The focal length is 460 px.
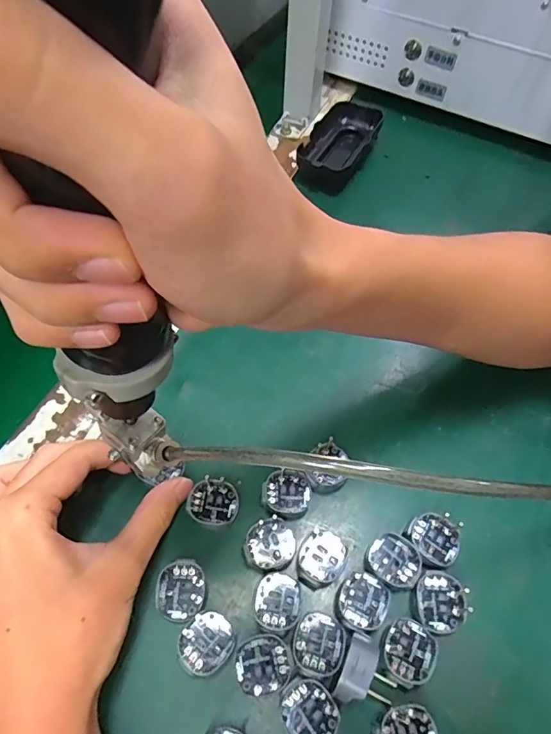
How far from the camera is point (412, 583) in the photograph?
0.244 meters

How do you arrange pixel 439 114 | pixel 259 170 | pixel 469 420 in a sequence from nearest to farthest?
pixel 259 170 < pixel 469 420 < pixel 439 114

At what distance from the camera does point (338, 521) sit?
26.7 cm

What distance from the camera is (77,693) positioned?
180 mm

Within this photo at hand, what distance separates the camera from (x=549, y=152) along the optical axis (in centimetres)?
45.1

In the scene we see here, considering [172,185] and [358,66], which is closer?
[172,185]

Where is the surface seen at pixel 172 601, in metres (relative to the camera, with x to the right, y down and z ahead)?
(-0.052, 0.119, 0.237)

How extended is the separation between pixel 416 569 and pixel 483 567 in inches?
1.46

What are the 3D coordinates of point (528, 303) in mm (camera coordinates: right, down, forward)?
(122, -31, 224)

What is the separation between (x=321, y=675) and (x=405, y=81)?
0.522 meters

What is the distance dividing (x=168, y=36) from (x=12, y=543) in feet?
0.652

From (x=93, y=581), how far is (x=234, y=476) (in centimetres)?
9.8

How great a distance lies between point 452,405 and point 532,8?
1.279ft

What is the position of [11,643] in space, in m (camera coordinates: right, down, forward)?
(-0.104, 0.109, 0.183)

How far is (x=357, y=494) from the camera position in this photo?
27.7 cm

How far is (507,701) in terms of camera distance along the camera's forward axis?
224 millimetres

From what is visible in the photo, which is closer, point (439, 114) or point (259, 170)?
point (259, 170)

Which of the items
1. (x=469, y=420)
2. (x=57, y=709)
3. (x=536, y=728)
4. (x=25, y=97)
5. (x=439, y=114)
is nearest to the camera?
(x=25, y=97)

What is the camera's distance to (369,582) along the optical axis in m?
0.244

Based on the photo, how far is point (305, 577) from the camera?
245mm

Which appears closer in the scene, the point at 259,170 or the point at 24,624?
the point at 259,170

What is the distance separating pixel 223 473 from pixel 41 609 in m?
0.116

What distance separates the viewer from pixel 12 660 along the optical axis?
7.12 inches
